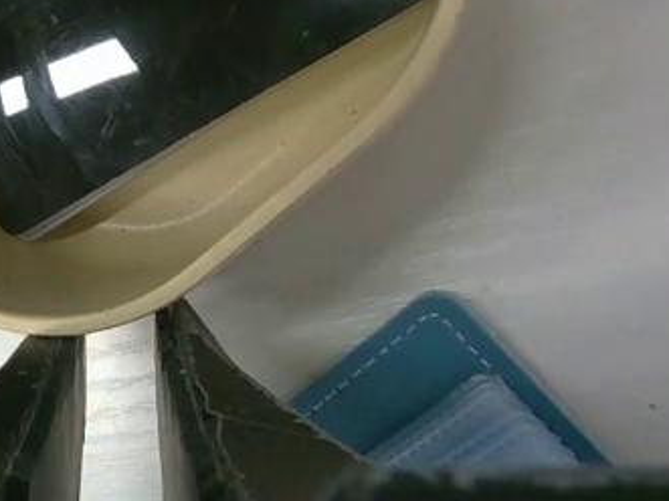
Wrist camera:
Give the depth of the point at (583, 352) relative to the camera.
Measured from the camera, the point at (583, 352) is 15.1 centimetres away.

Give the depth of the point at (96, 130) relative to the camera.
Measured from the camera, the point at (96, 130) is 14.5 centimetres away.

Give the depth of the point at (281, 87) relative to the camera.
Measured from the camera, the point at (281, 87) is 14.2 centimetres away.

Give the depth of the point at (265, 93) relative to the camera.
Measured from the camera, the point at (265, 93) is 14.2 centimetres away.

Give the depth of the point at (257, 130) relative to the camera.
Measured from the camera, the point at (257, 130) is 14.4 centimetres away.

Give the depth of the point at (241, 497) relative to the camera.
Measured from the camera, the point at (241, 497) is 6.6 centimetres away.

